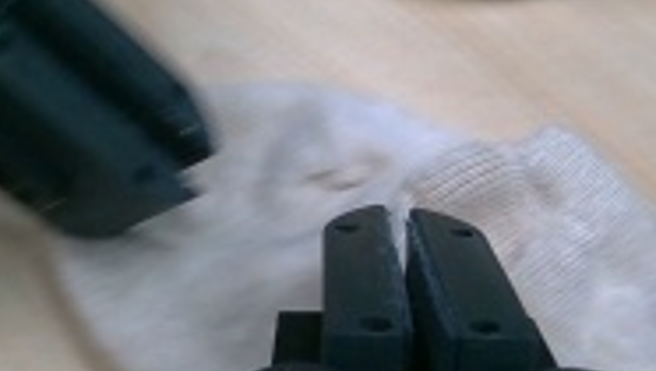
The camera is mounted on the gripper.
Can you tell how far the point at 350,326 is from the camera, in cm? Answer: Estimated at 7.4 centimetres.
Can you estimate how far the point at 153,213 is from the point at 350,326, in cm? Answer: 6.1 centimetres
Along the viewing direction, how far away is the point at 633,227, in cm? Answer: 13.1 centimetres.
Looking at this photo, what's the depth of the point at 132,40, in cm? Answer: Around 12.7 centimetres.
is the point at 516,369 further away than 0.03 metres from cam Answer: Yes
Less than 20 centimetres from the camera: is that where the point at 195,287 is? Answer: Yes
